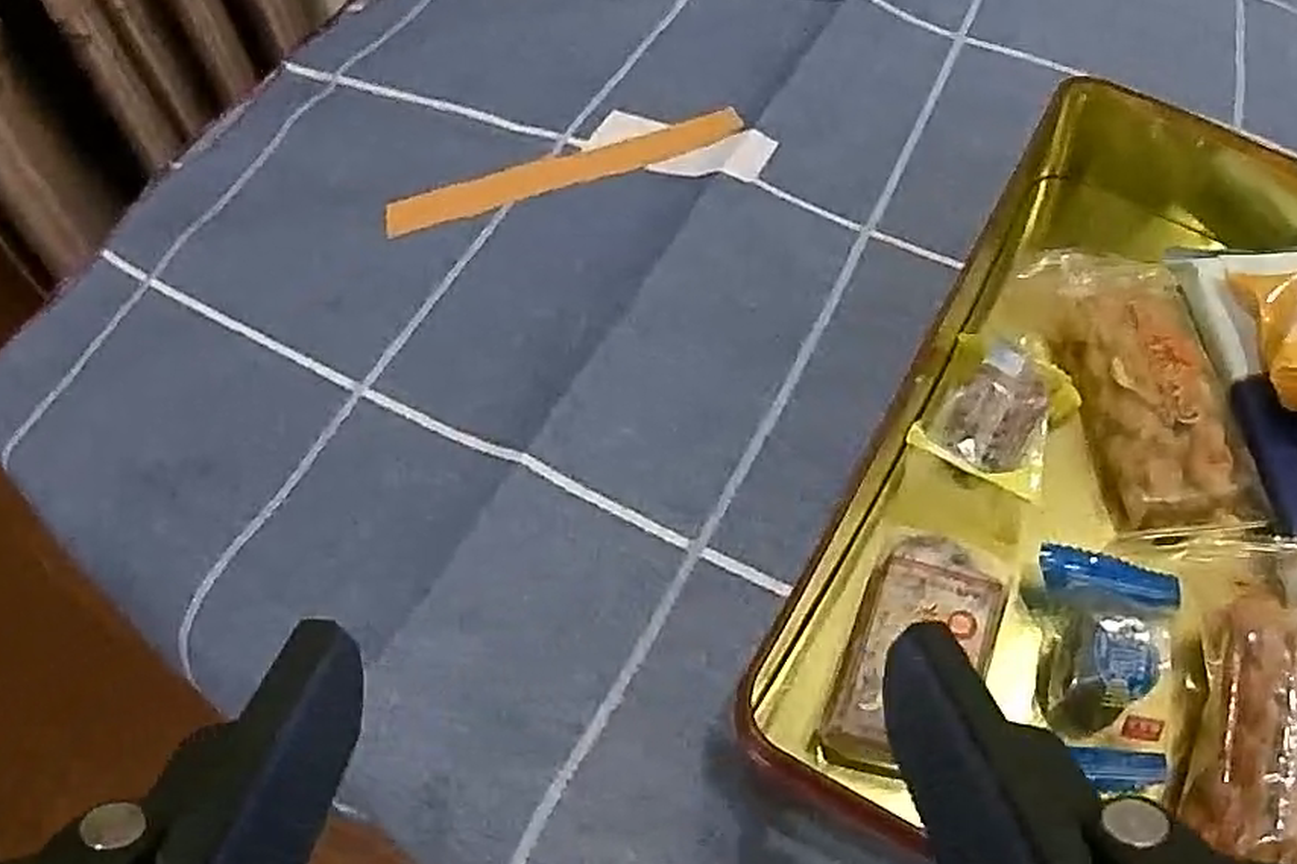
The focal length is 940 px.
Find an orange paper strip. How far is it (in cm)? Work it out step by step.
Location: (547, 173)
Edge pixels: (384, 221), (739, 121)
Apparent size = sqrt((739 - 384)**2 + (221 - 121)**2) = 369 px
True size ~ 13.9 cm
Distance from the camera = focal length * true size / apparent size = 940 * 13.9 / 369 = 35.4 cm
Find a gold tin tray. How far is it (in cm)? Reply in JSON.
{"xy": [1121, 173], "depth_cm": 28.4}
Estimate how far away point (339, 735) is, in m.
0.098
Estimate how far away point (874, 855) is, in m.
0.200
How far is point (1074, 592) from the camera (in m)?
0.208
